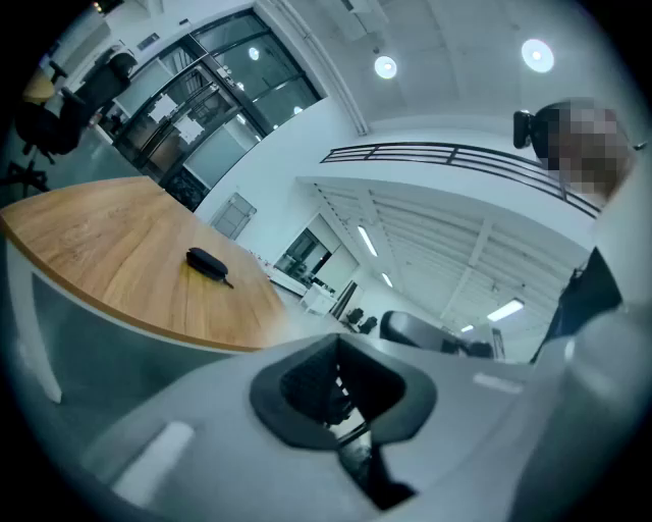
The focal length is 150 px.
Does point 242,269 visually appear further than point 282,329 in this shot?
Yes

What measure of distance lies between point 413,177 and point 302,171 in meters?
2.608

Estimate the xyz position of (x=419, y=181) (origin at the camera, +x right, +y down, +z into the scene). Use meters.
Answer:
(0.910, -0.807, 1.406)

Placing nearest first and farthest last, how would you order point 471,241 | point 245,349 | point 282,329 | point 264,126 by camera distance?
point 245,349 < point 282,329 < point 471,241 < point 264,126

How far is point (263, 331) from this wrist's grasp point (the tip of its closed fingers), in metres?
0.431

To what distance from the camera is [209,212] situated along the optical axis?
2491mm

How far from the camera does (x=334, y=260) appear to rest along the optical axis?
5.249 m

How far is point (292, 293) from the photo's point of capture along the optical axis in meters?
4.537

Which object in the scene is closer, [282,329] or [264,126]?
[282,329]

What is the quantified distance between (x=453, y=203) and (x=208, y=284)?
6.262 ft

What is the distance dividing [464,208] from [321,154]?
3.289 m

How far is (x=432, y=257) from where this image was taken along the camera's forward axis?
250.4 centimetres

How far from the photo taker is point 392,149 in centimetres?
221.0

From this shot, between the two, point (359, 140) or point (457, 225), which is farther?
point (359, 140)

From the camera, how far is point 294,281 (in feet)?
14.570

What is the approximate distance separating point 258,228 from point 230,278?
9.973ft

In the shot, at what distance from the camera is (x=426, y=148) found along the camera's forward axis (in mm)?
1831

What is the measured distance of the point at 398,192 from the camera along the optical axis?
166.6 cm

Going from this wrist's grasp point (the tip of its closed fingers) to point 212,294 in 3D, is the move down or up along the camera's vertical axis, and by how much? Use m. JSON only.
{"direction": "down", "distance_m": 0.055}

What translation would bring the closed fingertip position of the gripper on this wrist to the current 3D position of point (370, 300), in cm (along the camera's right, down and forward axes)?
(138.8, 152.3, 545.0)

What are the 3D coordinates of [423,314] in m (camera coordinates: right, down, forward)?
(2.927, 1.831, 4.417)

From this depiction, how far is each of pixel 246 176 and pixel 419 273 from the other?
4296mm

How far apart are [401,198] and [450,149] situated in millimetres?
1063

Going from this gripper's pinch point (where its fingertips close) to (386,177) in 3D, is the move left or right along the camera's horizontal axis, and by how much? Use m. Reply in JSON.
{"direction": "right", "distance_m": 0.637}

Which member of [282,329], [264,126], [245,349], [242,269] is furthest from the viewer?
[264,126]

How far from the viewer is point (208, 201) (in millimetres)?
2411

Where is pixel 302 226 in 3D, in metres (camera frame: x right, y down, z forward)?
(-0.795, -0.810, 3.862)
